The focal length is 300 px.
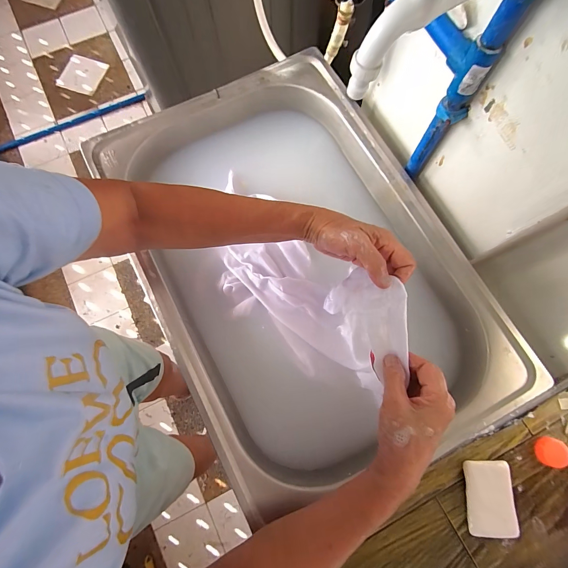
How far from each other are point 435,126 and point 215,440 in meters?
0.462

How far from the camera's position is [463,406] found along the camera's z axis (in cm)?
36.2

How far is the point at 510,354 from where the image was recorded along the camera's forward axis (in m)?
0.374

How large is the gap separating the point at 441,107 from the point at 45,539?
50.9 cm

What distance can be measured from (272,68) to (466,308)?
0.467m

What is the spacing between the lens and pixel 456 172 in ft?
1.328

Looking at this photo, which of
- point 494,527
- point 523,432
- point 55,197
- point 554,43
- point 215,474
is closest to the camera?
point 55,197

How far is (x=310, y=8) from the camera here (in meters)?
0.854

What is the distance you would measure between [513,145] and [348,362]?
1.013 ft

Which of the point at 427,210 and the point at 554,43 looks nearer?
the point at 554,43

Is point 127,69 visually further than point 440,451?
Yes

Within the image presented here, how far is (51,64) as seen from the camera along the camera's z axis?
1.500 m

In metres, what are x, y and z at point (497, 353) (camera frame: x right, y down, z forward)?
(0.270, 0.090, 0.376)

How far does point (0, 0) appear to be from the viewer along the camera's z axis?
160.0cm

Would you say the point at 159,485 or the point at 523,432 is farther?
the point at 159,485

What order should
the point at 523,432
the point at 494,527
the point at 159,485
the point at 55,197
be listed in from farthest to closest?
the point at 159,485, the point at 523,432, the point at 494,527, the point at 55,197

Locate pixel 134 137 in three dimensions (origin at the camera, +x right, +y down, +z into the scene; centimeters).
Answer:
(-22.6, -22.0, 46.4)

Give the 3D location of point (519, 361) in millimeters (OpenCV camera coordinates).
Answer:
(294, 98, 371)

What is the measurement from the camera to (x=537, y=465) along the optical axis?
1.103ft

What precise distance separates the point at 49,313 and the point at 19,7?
2.300m

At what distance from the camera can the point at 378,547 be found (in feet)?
1.036

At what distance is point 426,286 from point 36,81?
6.585 ft

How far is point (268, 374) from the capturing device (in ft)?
1.431
